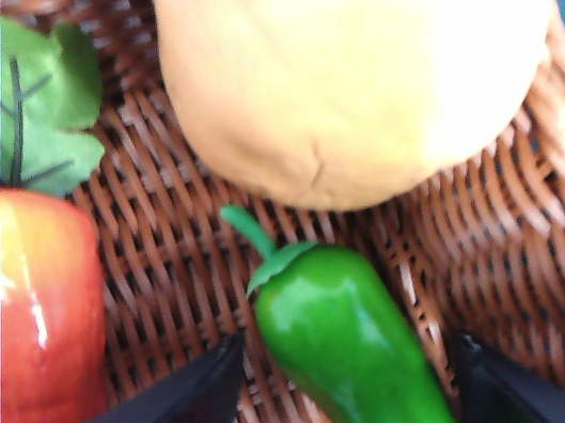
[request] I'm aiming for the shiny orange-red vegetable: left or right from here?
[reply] left
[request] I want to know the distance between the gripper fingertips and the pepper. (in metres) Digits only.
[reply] 0.019
